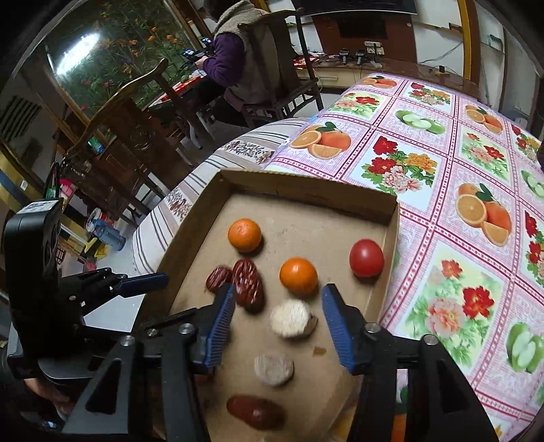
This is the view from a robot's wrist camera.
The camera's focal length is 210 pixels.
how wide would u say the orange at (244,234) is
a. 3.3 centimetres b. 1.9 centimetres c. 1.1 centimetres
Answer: a. 3.3 centimetres
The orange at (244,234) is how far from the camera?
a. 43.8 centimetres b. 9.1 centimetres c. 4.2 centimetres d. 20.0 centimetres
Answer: d. 20.0 centimetres
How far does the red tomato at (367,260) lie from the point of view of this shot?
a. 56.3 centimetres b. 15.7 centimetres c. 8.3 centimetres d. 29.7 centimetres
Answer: b. 15.7 centimetres
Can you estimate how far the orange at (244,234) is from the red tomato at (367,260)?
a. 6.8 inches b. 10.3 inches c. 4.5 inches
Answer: c. 4.5 inches
